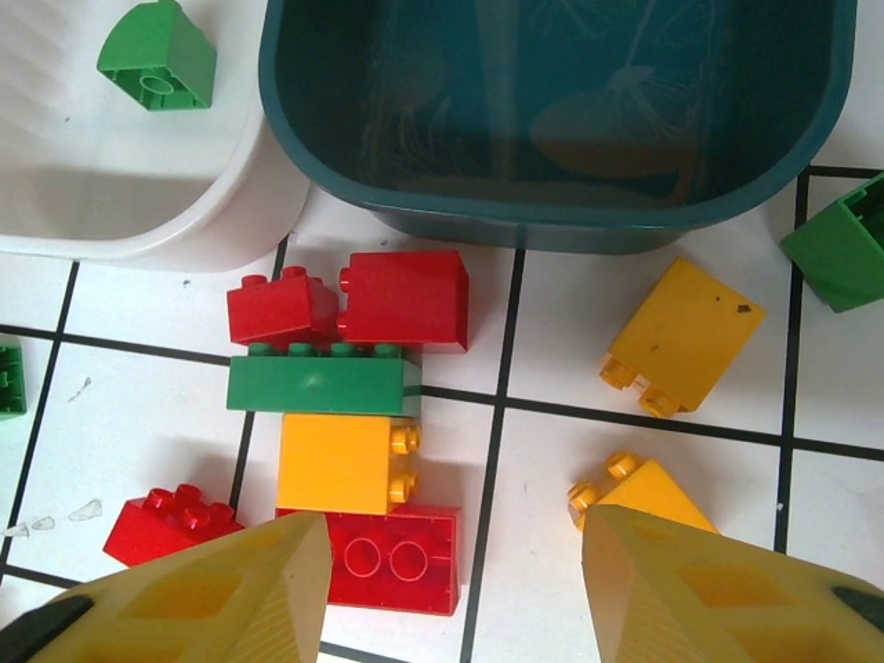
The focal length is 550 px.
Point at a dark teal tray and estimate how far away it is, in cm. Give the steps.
Pixel: (553, 221)
Edges: (271, 127), (833, 127)
Apparent size = 833 − 271 = 562 px
True size ≈ 15.2 cm
Distance = focal length × true size / apparent size = 550 × 15.2 / 562 = 14.9 cm
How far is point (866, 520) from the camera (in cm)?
17.9
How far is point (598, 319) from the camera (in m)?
0.20
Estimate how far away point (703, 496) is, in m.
0.19
